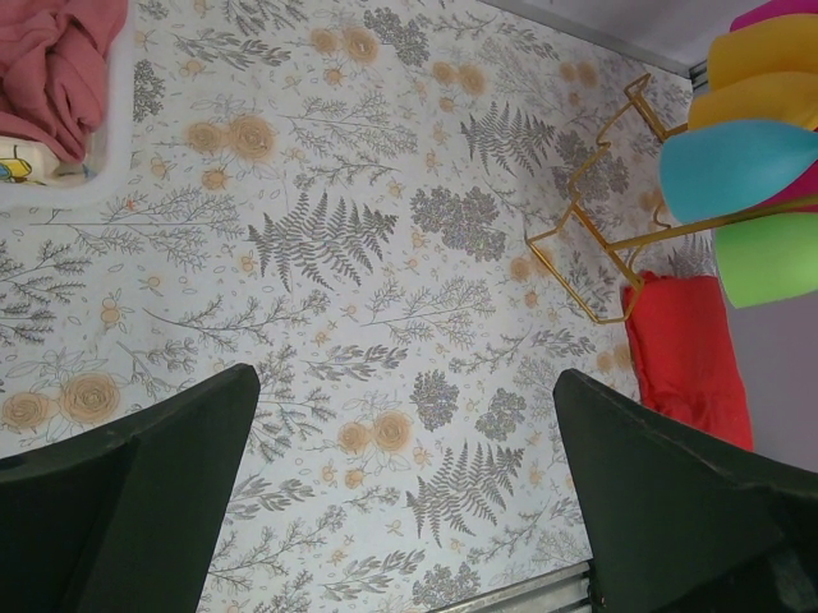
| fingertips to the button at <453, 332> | button not found |
